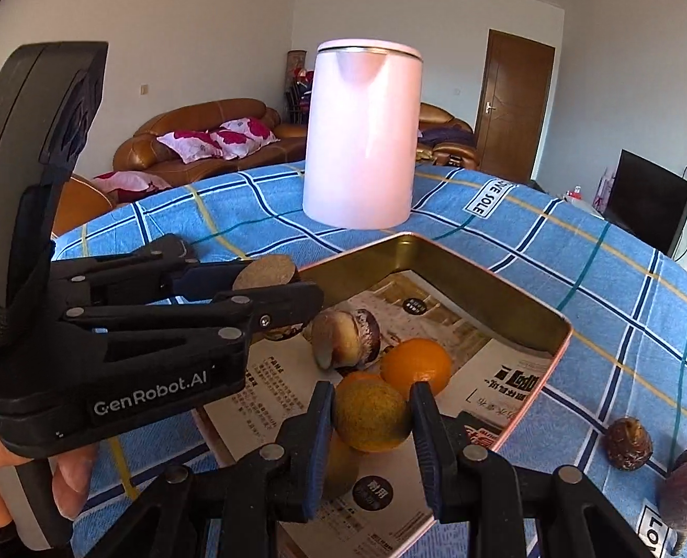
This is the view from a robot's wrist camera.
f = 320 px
1. From the camera's point of view, is the spot at (546,131) or the tray located at (476,275) farther away?
spot at (546,131)
2. What's the camera's distance to the spot at (455,89)? In feet, please. Digits only.
11.1
3. The spot at (133,249) further away than the spot at (218,102)?
No
